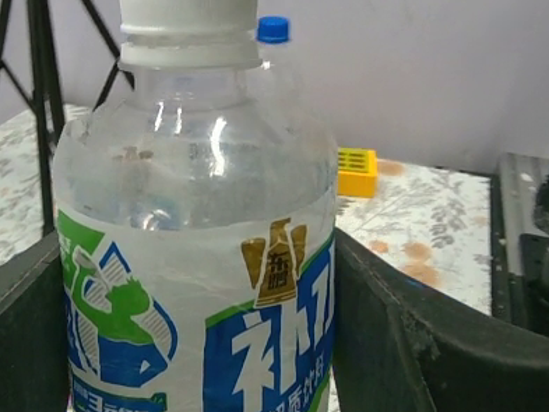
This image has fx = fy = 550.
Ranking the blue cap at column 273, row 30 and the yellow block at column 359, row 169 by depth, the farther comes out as the yellow block.
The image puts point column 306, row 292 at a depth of 4.5 in.
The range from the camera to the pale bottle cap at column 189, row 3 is 4.1 in.
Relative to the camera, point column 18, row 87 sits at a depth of 26.0 in.
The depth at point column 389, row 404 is 3.8 in.
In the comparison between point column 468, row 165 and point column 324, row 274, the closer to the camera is point column 324, row 274.
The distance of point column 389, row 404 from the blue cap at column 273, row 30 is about 16.7 in.
